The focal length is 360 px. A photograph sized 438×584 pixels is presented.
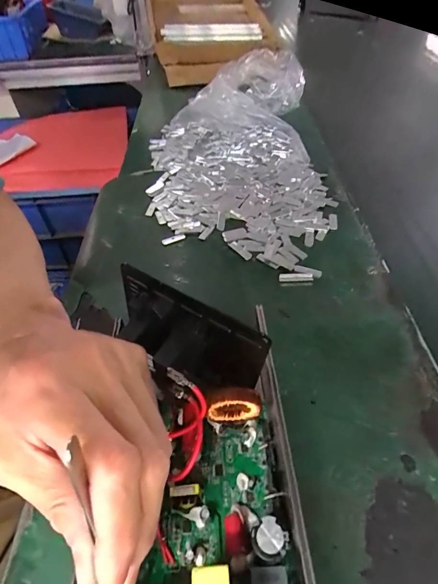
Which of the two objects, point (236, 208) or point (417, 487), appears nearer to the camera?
point (417, 487)

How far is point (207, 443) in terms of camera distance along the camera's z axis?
0.745 ft

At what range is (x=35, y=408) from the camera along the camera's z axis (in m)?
0.13

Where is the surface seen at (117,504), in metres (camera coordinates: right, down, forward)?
(-0.035, 0.073, 0.123)

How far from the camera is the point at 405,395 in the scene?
0.25 m

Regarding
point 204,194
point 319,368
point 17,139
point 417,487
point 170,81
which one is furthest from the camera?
point 17,139

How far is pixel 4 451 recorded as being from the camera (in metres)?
0.15

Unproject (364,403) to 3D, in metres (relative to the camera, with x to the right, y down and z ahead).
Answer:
(0.101, 0.078, 0.249)

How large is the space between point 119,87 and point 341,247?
0.76 m

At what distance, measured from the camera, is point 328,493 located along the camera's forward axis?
0.21m

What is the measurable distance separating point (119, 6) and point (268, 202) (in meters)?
0.60

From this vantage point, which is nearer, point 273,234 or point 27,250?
point 27,250

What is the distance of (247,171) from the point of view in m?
0.44

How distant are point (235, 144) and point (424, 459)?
0.41 m

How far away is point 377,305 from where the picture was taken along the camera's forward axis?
30.3 centimetres

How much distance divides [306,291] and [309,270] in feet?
0.08

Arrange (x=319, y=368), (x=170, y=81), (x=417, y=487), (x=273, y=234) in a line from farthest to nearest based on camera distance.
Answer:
(x=170, y=81) > (x=273, y=234) > (x=319, y=368) > (x=417, y=487)

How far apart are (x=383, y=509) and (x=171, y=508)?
0.12m

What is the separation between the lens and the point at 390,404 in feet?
0.81

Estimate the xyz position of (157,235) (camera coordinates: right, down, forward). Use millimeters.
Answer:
(-66, -60, 382)

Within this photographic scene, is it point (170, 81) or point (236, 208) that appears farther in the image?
point (170, 81)

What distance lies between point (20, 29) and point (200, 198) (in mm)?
691

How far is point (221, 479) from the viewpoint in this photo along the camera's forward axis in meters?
0.21
